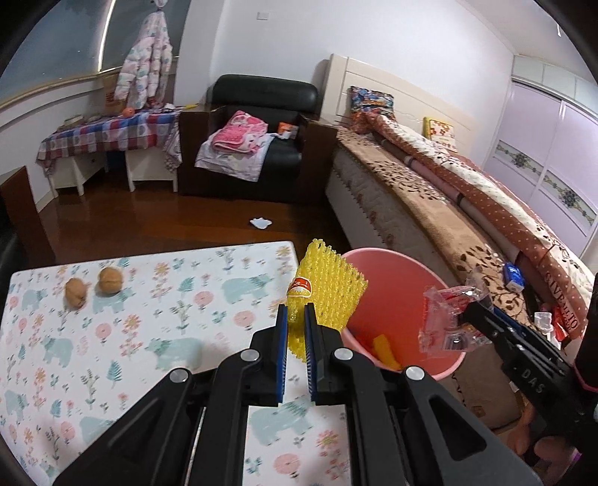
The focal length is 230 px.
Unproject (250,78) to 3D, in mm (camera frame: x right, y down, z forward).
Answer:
(-343, -1290, 1315)

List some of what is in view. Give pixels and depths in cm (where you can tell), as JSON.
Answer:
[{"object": "yellow foam fruit net", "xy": [329, 292]}, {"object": "pink bin", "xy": [395, 283], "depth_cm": 36.3}, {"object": "bed", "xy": [448, 194], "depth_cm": 73.8}, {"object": "black armchair", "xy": [261, 138], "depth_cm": 118.2}, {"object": "checked side table", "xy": [108, 135]}, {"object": "wrapper", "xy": [446, 321], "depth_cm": 14.4}]

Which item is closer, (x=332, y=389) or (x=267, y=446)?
(x=332, y=389)

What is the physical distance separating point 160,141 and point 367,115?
133.7cm

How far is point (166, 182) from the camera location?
137.9cm

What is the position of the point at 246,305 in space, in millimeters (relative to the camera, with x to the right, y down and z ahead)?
(-60, 61, 265)

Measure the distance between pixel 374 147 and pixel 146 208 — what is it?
1.351 meters

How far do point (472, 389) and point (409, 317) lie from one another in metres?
0.281

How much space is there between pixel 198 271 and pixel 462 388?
606 millimetres

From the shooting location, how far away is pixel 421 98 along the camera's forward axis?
147.1 centimetres

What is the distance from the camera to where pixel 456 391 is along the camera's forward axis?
0.383 metres

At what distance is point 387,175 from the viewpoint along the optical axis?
2.626ft

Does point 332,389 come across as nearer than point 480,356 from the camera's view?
Yes

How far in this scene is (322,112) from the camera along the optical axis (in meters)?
1.536

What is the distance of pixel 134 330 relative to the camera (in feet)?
0.658

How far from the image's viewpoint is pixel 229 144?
3.491 feet

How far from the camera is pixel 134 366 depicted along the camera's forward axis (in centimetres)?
17.2

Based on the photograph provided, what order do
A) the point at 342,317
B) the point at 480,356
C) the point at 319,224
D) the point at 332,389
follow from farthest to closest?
the point at 319,224, the point at 480,356, the point at 342,317, the point at 332,389
